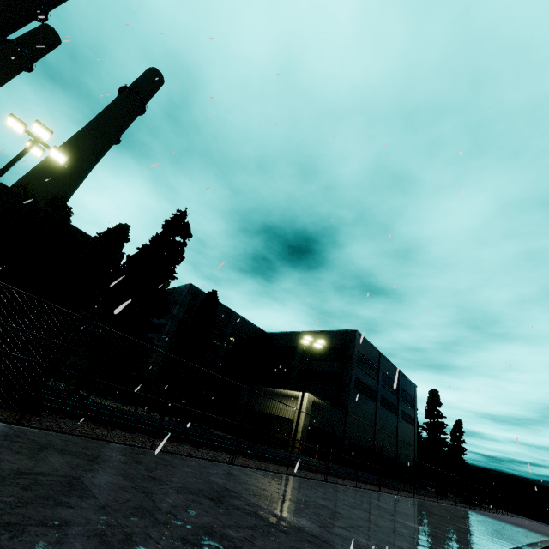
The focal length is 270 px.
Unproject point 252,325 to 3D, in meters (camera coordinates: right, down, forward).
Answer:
(-3.52, 8.20, 44.12)

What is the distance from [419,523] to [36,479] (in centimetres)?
855

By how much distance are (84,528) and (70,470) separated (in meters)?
1.54

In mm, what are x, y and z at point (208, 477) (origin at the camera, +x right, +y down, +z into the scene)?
(-1191, 3681, 4980)

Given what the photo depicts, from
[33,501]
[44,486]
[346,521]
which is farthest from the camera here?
[346,521]

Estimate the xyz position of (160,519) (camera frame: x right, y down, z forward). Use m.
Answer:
(-1.06, 2.29, 2.57)

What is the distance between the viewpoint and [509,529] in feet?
44.9

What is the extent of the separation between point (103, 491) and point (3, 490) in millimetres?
891

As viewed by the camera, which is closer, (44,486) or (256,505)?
(44,486)

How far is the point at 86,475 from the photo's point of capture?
314 cm

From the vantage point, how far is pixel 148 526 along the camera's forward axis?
2.36 meters

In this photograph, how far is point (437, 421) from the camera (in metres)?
60.6

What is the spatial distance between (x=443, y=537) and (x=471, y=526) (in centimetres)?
628

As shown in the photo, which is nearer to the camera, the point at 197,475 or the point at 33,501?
the point at 33,501

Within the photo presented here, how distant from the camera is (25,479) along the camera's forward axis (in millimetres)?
2555

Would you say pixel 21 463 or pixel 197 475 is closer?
pixel 21 463

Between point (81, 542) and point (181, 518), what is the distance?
1.16 m

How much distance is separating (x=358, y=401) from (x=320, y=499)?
30815 mm

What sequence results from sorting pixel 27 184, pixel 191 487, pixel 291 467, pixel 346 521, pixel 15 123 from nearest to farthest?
pixel 191 487 < pixel 346 521 < pixel 291 467 < pixel 15 123 < pixel 27 184

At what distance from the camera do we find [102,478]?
3219 millimetres

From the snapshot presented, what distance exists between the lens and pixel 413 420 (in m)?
46.5

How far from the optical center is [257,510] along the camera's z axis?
12.5 feet

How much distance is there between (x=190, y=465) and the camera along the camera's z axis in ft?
18.3
